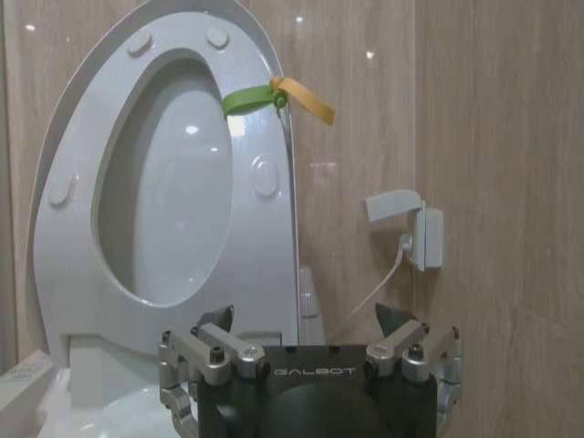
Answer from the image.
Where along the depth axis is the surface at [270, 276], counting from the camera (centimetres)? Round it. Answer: 41
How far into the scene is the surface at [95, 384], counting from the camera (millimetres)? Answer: 450
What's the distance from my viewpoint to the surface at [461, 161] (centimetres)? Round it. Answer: 55
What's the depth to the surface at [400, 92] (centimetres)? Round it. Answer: 77
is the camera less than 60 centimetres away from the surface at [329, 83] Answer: no
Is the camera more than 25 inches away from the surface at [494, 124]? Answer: no
